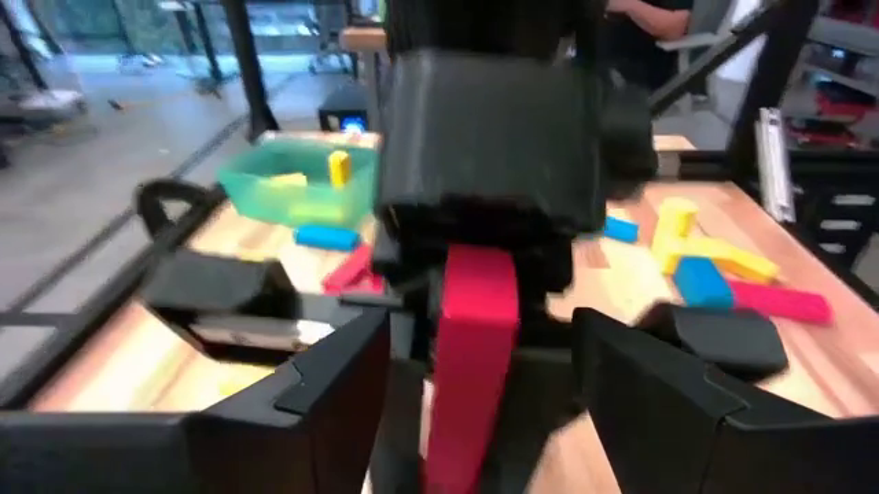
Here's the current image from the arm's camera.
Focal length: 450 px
If you subtract the horizontal image position of the blue block near 701,281 from that of the red block near 477,328, measured from the left edge, is the result positive?
=> No.
Suppose a radar at the camera lens pinged once. Would the echo off the blue block near 701,281 arrive before the echo off the red block near 477,328?
=> No.
Packing a shelf left to right in the order shown in the photo, does the blue block near 701,281 go in before or after the red block near 477,328?
=> After.
